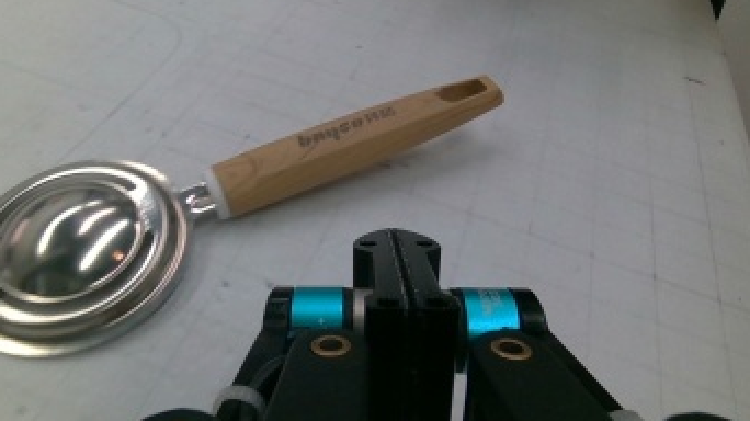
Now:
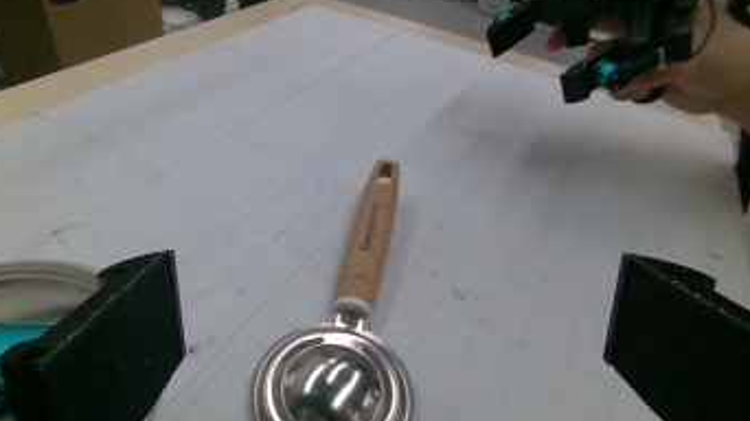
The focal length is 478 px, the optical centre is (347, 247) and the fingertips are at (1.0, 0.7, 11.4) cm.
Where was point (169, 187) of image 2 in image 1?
out of view
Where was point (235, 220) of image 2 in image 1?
[49, 93]
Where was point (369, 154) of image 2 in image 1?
out of view
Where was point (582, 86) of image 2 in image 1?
out of view
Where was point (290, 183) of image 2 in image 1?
[135, 35]
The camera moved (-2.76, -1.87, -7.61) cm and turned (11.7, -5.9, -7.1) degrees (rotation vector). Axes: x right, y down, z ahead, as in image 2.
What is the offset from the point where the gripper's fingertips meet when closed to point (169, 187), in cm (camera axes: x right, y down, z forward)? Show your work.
Match in image 1: out of view, so can't triangulate
Depth ≈ 31.5 cm
Right of the camera = (x − centre x) × depth / focal length = (169 − 347) × 31.5 / 478 = -11.7 cm
Down from the camera = (y − centre y) × depth / focal length = (187 − 247) × 31.5 / 478 = -4.0 cm
Offset = (right, down, depth) − fingertips = (-11.7, -4.0, 31.5) − (1.0, 0.7, 11.4) = (-12.7, -4.7, 20.1) cm
Between the fingers? no
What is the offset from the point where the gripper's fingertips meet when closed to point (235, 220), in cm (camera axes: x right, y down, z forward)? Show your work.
Match in image 1: (49, 93)
Lens distortion: small
Without the rotation = (49, 93) rotated by (-11.7, 5.9, 7.1) degrees = (139, 172)
Shift in x = 139 − 235 = -96 px
Pixels from centre = 139 − 347 = -208 px
Depth = (focal length × move right − pixels from centre × move ahead) / shift = (478 × (-2.76) − (-208) × (-7.61)) / (-96) = (-1319.28 − 1582.88) / (-96) = -2902.16 / (-96) = 30.2 cm
Right of the camera = (x − centre x) × depth / focal length = (235 − 347) × 30.2 / 478 = -7.1 cm
Down from the camera = (y − centre y) × depth / focal length = (220 − 247) × 30.2 / 478 = -1.7 cm
Offset = (right, down, depth) − fingertips = (-7.1, -1.7, 30.2) − (1.0, 0.7, 11.4) = (-8.1, -2.4, 18.8) cm
Between the fingers? no
